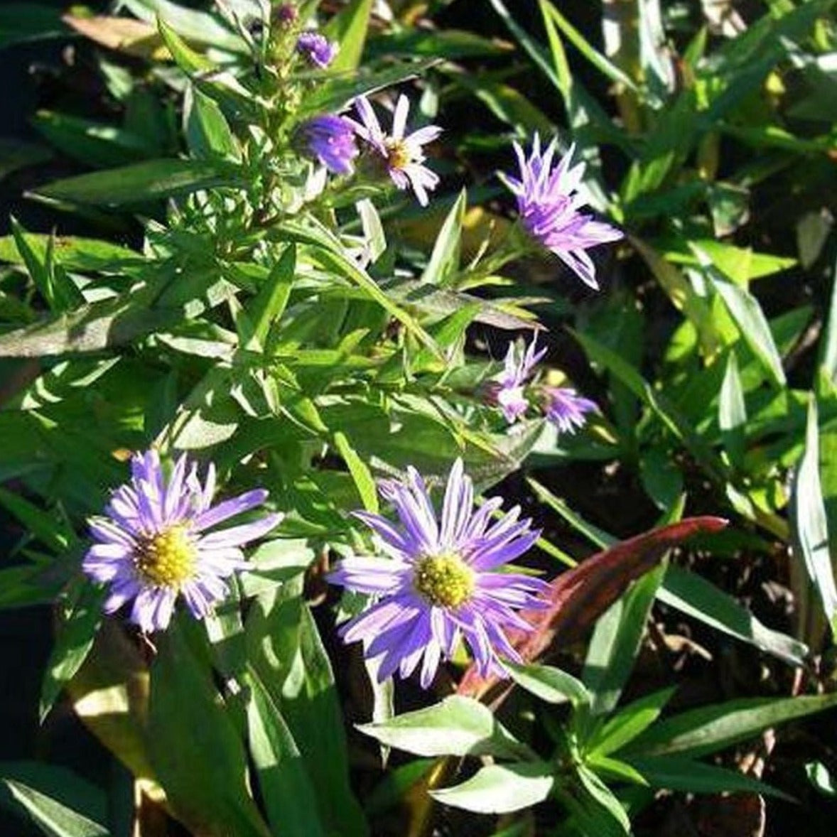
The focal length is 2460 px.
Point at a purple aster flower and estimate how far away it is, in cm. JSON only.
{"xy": [440, 580], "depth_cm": 36.6}
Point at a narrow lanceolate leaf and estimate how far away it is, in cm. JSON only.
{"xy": [592, 592], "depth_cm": 43.5}
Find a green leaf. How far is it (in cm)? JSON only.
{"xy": [139, 182], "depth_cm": 38.0}
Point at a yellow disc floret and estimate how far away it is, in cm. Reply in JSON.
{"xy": [443, 580], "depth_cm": 36.6}
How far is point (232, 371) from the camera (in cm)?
38.7
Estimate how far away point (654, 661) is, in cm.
46.9
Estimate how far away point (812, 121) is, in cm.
56.0
